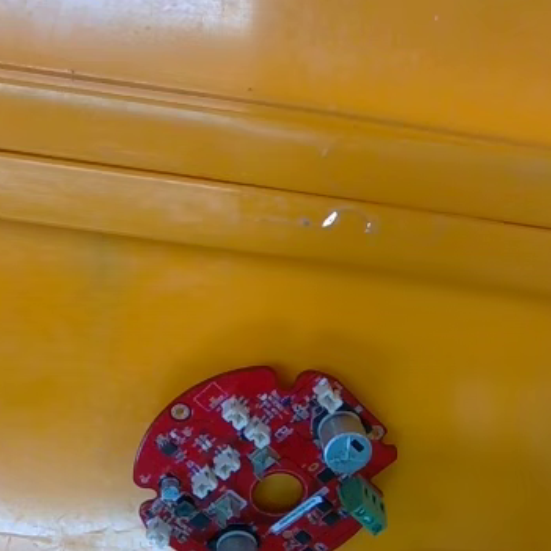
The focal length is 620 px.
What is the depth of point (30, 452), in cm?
23.4
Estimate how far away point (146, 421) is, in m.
0.23
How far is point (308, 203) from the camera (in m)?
0.14
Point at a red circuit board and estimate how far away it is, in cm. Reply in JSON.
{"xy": [192, 432], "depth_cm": 21.4}
